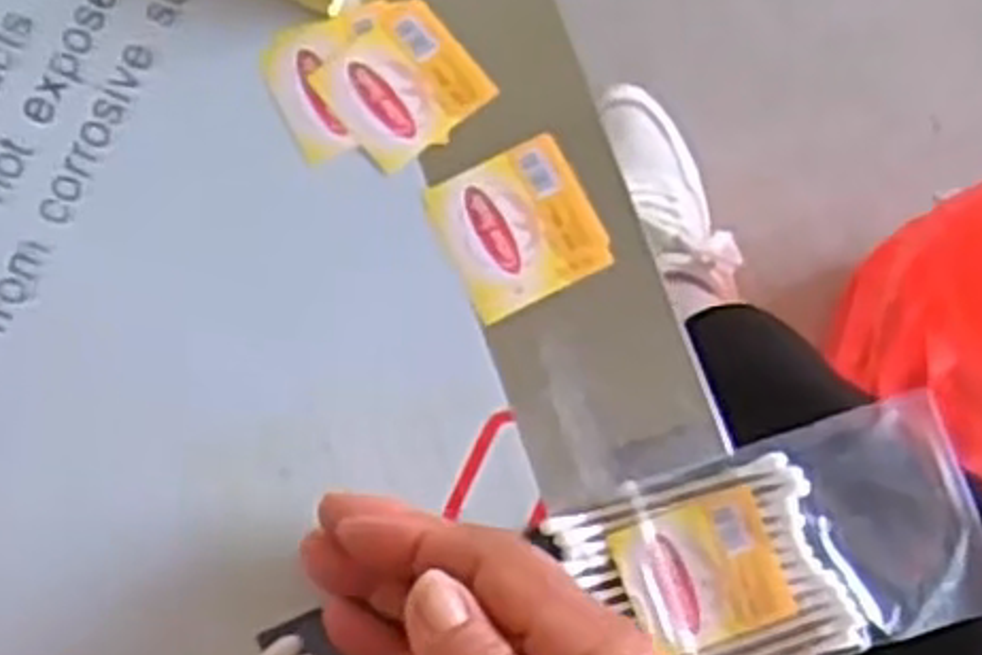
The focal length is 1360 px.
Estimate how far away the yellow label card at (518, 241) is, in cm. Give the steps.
Opposite edges: (451, 260), (587, 195)
Actual size ≈ 4.5 cm
Size in pixels = √((587 − 451)² + (260 − 195)²) = 151 px
Depth = focal length × actual size ÷ size in pixels = 1360 × 4.5 ÷ 151 = 40.5 cm
